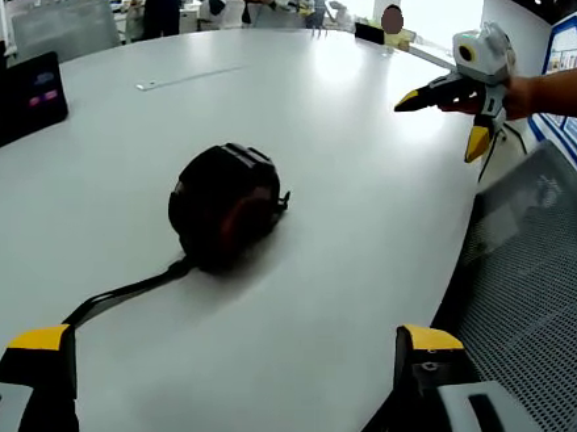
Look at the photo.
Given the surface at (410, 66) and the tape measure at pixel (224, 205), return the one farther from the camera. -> the surface at (410, 66)
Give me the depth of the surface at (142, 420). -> around 12.1 cm
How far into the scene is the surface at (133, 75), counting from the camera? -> around 52.6 cm
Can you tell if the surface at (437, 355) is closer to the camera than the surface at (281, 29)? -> yes
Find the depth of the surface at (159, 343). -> around 16.3 cm
